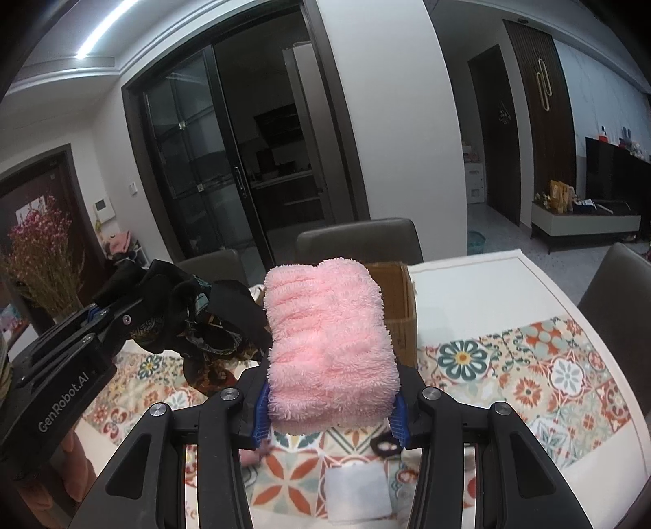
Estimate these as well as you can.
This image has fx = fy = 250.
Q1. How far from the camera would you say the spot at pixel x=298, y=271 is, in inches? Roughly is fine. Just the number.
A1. 5

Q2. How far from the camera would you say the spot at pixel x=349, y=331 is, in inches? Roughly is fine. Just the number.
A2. 4

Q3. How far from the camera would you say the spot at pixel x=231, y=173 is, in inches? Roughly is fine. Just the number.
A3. 58

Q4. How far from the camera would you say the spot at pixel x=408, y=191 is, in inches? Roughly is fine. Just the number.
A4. 51

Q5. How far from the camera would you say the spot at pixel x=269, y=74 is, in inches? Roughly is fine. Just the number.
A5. 99

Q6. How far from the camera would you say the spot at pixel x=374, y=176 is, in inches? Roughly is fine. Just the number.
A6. 51

